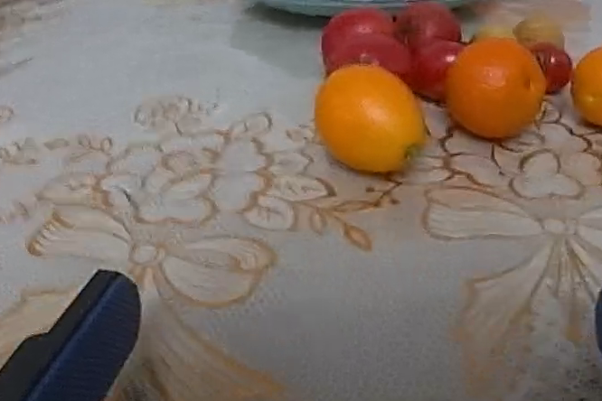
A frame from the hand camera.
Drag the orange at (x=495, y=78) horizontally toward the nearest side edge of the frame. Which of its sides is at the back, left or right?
left
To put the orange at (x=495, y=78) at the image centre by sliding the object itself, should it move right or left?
left
